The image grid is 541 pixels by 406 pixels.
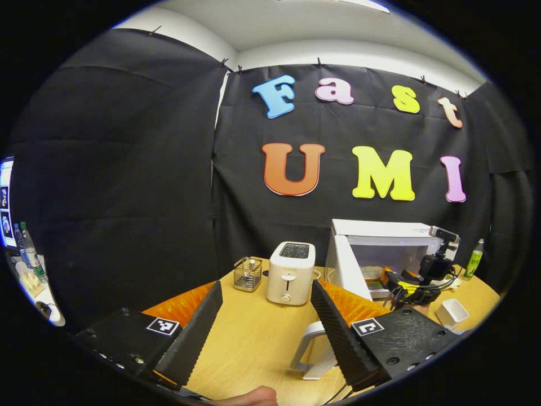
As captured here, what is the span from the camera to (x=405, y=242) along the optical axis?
0.353 meters

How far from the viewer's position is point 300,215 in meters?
0.819

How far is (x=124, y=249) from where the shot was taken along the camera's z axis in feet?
1.730

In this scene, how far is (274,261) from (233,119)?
0.860m

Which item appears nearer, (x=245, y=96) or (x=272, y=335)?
(x=272, y=335)

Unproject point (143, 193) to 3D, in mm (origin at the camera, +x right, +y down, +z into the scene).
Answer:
(-512, -45, 596)

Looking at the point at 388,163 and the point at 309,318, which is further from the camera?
the point at 388,163

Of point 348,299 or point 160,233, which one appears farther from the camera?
point 160,233

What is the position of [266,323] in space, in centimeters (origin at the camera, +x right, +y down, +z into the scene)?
(-0.9, 32.0, 33.5)

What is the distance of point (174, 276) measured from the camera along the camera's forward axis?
2.309 feet

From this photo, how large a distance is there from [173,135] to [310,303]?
0.894 metres

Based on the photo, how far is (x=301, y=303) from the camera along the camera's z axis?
1.344ft

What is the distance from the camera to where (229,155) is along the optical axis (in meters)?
0.882

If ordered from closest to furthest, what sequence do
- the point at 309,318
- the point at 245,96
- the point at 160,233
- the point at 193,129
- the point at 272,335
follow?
the point at 272,335 → the point at 309,318 → the point at 160,233 → the point at 193,129 → the point at 245,96

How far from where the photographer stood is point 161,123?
610mm

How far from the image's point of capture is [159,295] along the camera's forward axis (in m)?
0.625

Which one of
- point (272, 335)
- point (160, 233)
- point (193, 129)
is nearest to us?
point (272, 335)

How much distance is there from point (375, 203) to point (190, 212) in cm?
86.5

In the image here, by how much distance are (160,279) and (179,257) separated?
16.2cm

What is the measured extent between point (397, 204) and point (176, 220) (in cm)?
102.7

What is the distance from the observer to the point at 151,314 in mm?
70

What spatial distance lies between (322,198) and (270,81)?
0.841 metres

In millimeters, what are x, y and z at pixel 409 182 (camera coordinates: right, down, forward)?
(683, -119, 686)
